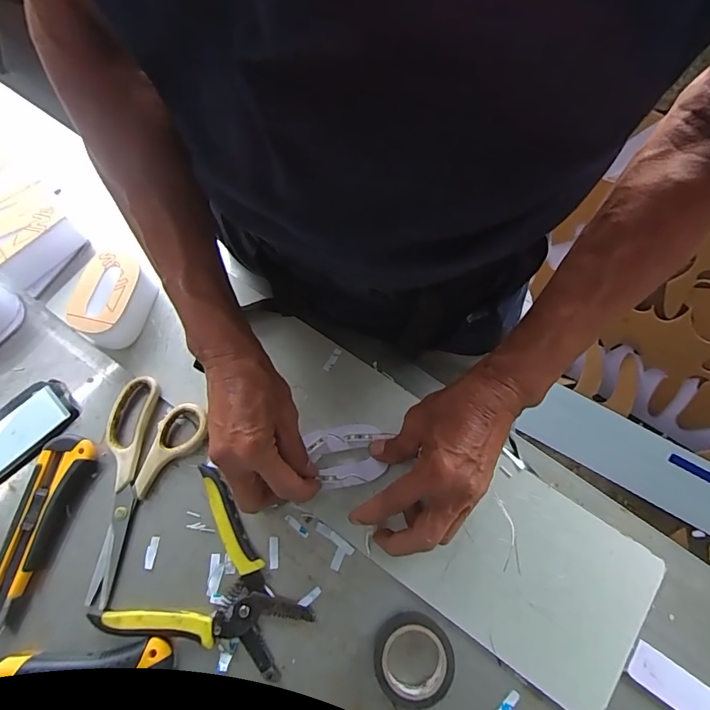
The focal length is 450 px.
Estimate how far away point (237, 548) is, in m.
0.362
